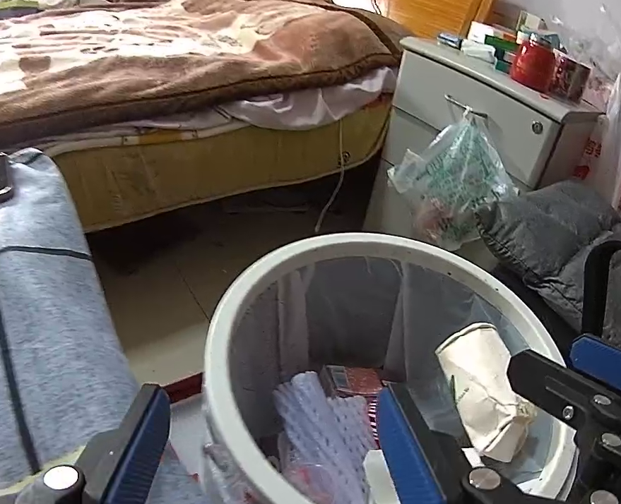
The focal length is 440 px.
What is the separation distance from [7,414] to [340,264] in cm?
25.2

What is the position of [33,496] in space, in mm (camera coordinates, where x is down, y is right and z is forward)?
(45, -51, 60)

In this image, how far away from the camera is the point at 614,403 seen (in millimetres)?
115

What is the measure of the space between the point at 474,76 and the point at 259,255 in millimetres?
661

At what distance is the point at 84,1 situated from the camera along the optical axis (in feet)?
6.154

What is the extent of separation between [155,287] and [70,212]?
67.9cm

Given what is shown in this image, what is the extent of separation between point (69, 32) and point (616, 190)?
1.596 m

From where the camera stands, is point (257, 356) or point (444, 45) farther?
point (444, 45)

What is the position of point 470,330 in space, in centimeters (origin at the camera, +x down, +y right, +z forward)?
(5.3, 11.2, 28.6)

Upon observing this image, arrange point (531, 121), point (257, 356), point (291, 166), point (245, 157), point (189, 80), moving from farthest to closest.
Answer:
point (291, 166), point (245, 157), point (189, 80), point (531, 121), point (257, 356)

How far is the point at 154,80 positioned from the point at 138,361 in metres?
0.562

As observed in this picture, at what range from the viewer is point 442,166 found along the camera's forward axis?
2.695 feet

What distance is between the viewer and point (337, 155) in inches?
37.98

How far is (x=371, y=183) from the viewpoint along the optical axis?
1.157 meters

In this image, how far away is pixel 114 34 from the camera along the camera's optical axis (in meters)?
1.137

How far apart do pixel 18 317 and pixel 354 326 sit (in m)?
0.264

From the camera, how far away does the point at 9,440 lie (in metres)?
0.160

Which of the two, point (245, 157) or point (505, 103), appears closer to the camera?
point (505, 103)

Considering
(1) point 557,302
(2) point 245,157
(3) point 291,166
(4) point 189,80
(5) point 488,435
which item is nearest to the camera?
(5) point 488,435

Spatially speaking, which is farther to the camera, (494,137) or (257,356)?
(494,137)

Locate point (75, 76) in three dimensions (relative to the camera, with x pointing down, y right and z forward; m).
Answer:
(-0.372, -0.472, 0.750)

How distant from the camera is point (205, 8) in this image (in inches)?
54.86

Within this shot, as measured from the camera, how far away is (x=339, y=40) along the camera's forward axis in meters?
0.950
